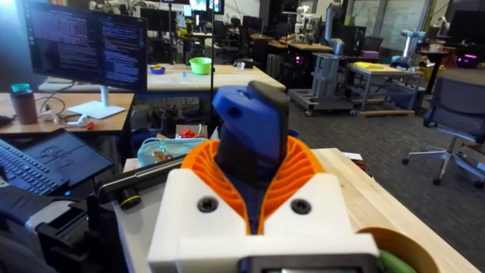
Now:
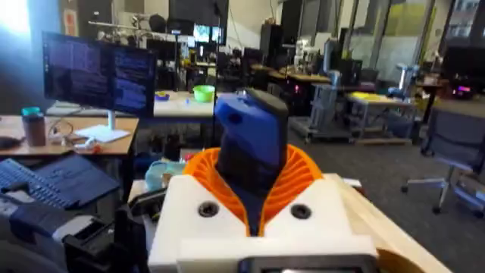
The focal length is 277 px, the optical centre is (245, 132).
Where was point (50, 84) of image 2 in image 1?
[37, 58]
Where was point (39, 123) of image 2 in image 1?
[29, 101]
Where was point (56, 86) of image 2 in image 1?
[44, 61]
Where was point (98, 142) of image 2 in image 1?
[92, 119]
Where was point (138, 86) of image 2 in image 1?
[129, 59]
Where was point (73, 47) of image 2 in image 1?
[58, 17]
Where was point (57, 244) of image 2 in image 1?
[31, 233]
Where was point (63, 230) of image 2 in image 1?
[37, 218]
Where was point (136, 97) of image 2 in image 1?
[128, 70]
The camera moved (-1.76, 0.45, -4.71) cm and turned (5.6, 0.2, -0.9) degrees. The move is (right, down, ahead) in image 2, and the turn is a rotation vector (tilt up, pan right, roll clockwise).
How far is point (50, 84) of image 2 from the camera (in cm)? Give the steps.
In image 1: (37, 58)
Lens distortion: small
Corrected for the turn = (37, 58) rotated by (-5.6, -0.2, 0.9) degrees = (41, 83)
Parallax in x = 41 - 50 = -9 px, too small to triangulate
Depth by eye ≈ 150.2 cm
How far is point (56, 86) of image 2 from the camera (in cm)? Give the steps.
In image 1: (44, 61)
Lens distortion: small
Corrected for the turn = (44, 61) rotated by (-5.6, -0.2, 0.9) degrees = (48, 86)
Parallax in x = 48 - 56 = -8 px, too small to triangulate
Depth by eye ≈ 150.0 cm
